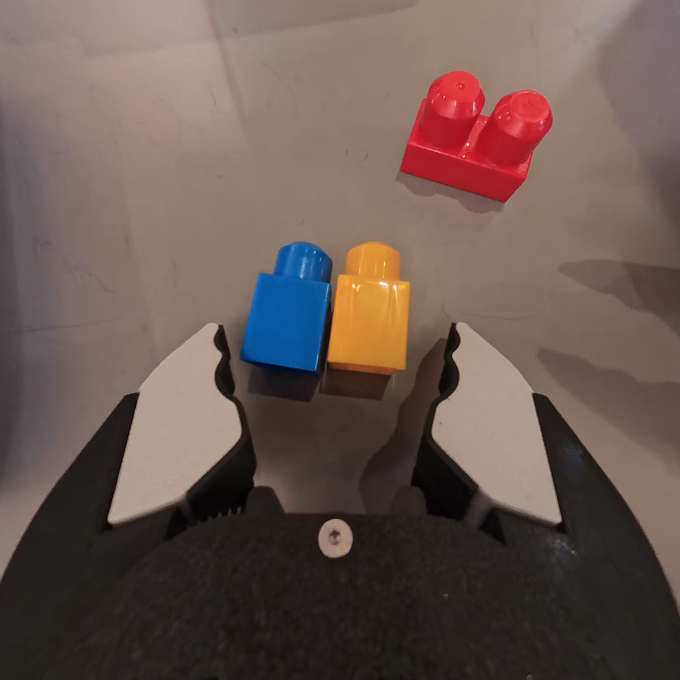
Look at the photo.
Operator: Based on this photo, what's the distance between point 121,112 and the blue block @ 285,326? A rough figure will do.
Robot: It's about 7 inches.
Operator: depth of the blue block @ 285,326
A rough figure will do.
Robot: 5 inches from the camera.
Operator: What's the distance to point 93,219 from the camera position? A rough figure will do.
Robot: I'd say 6 inches.
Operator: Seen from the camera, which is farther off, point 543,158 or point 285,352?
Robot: Point 543,158 sits farther back.
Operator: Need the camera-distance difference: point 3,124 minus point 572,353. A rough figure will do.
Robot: Roughly 1 inch farther from the camera.
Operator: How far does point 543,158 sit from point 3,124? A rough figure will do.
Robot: Approximately 13 inches.
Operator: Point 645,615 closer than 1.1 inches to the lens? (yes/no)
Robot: No.
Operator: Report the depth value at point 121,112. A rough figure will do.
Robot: The depth is 7 inches.
